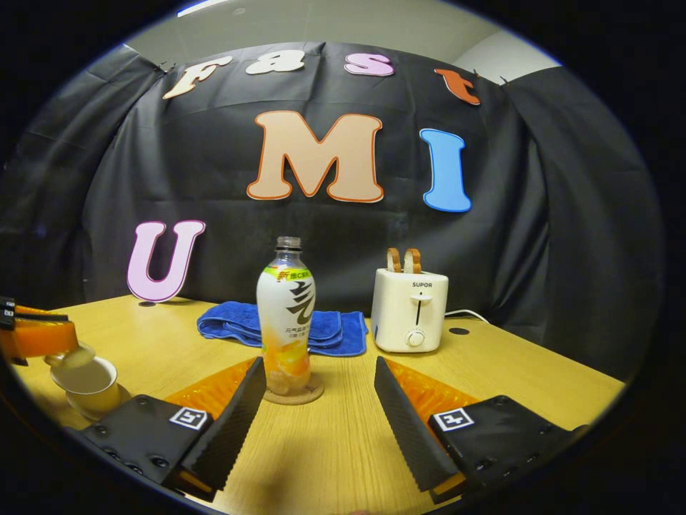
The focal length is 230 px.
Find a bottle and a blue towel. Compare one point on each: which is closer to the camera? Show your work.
Bottle: at (286, 287), depth ~ 21.3 cm
Blue towel: at (229, 320), depth ~ 41.3 cm
Compare the depths: 21.3 < 41.3
Answer: bottle
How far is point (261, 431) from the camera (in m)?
0.170
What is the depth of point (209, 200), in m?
0.603
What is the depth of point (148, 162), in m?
0.572
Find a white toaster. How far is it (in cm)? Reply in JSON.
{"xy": [409, 294], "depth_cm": 37.8}
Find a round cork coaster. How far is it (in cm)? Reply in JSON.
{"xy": [308, 395], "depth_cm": 25.1}
